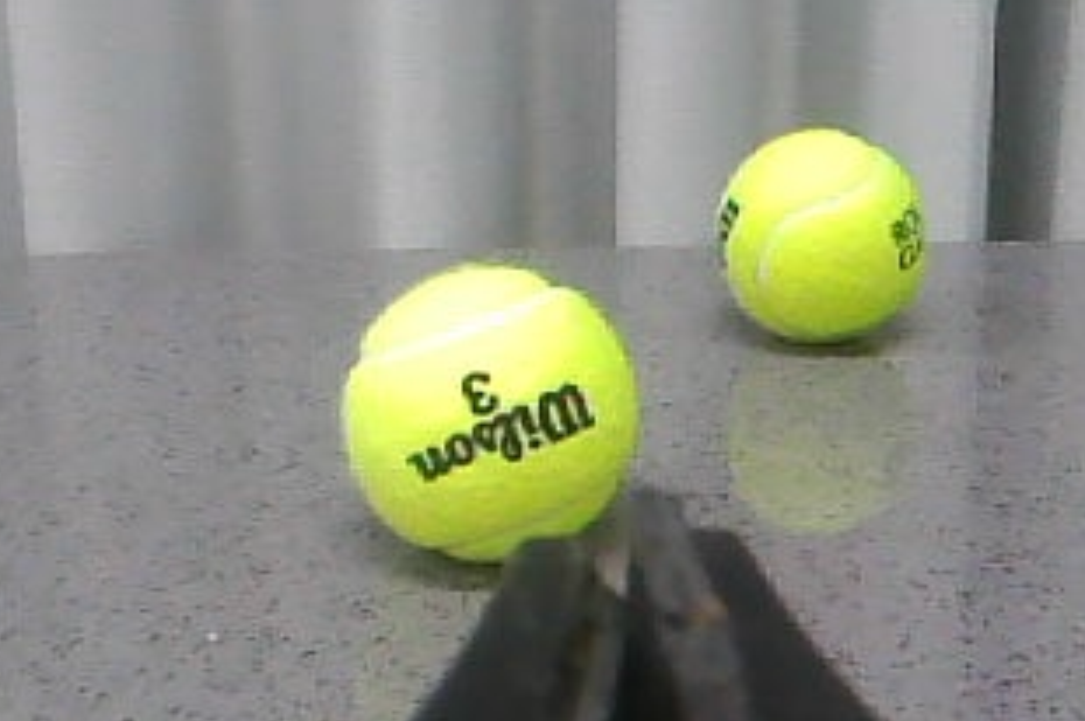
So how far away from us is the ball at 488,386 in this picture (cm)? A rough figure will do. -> Around 37 centimetres.
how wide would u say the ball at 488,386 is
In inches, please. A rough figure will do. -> I'd put it at 3 inches.
